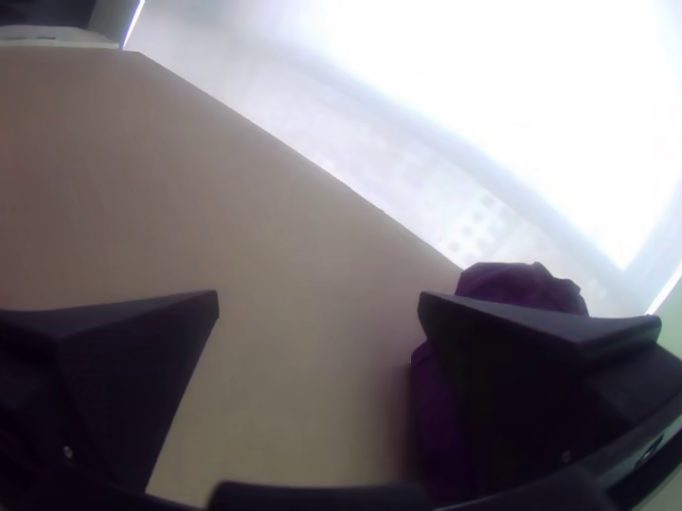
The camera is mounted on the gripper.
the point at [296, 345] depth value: 24.3 cm
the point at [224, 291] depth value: 24.7 cm
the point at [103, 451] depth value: 4.3 cm
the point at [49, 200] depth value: 19.4 cm
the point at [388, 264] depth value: 42.4 cm
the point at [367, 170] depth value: 74.5 cm
